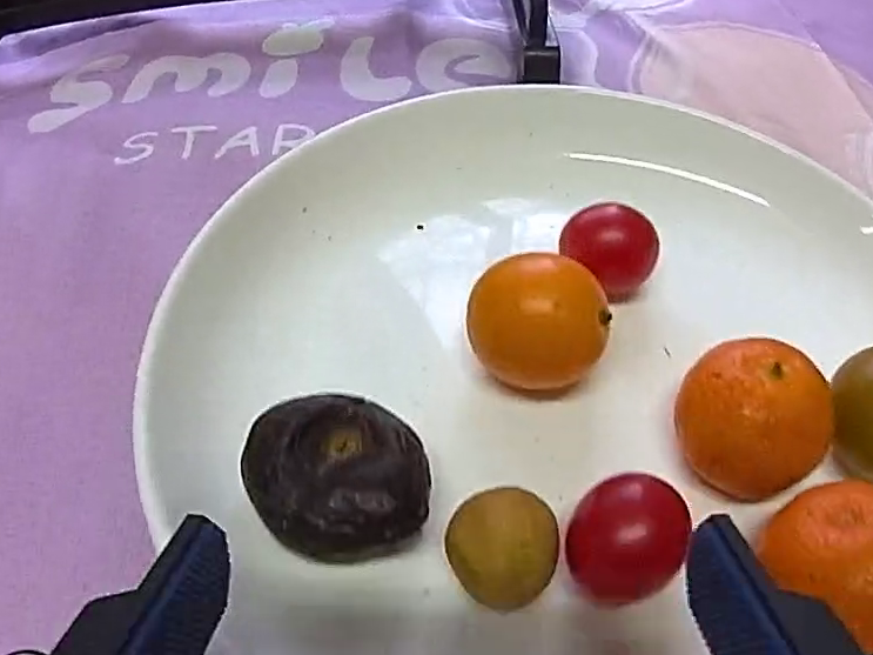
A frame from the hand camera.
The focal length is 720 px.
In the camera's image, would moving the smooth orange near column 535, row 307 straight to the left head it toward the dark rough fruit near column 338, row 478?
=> yes
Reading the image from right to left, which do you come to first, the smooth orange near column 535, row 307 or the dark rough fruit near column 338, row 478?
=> the smooth orange
